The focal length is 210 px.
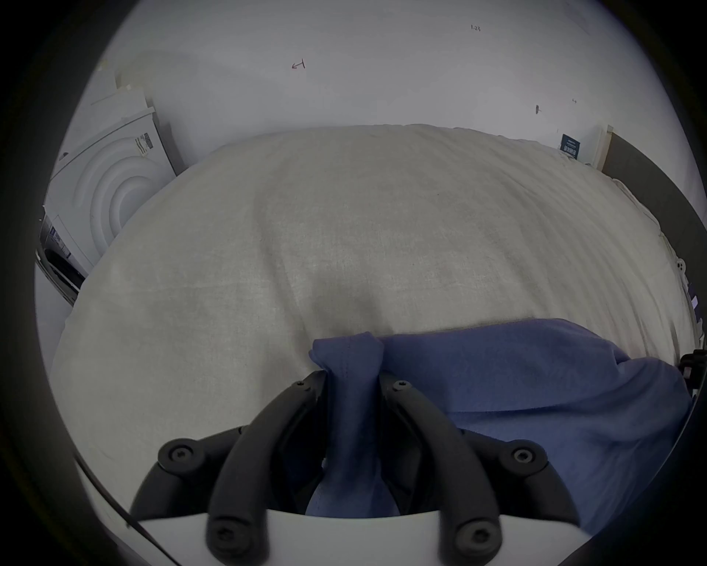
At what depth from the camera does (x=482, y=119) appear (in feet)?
1.820

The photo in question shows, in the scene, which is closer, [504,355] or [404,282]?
[504,355]

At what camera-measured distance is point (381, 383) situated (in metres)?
0.091

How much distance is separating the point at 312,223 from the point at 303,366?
0.126 metres

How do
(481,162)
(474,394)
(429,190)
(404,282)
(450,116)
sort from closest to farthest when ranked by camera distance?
(474,394)
(404,282)
(429,190)
(481,162)
(450,116)

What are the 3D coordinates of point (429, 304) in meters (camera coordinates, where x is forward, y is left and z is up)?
(0.124, -0.047, -0.013)

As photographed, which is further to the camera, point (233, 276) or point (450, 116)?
point (450, 116)

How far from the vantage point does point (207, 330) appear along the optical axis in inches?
4.82

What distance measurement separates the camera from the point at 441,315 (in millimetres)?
119

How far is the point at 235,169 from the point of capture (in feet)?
1.108

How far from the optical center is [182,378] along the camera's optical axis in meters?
0.101

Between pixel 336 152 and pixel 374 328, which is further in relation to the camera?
pixel 336 152

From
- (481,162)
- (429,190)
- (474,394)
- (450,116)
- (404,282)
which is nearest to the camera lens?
(474,394)

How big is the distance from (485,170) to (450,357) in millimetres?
314

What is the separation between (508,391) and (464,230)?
0.134 m

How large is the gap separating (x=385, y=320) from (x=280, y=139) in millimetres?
597

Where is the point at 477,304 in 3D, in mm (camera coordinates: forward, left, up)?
(120, -80, -14)

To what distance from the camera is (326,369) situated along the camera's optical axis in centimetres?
10.4

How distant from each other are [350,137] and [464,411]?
507 millimetres

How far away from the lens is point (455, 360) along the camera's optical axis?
0.102 metres

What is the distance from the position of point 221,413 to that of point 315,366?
0.214 feet

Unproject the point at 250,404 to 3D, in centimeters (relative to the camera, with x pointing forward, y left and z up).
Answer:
(9.3, 5.7, -6.7)

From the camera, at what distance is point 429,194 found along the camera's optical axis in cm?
20.5
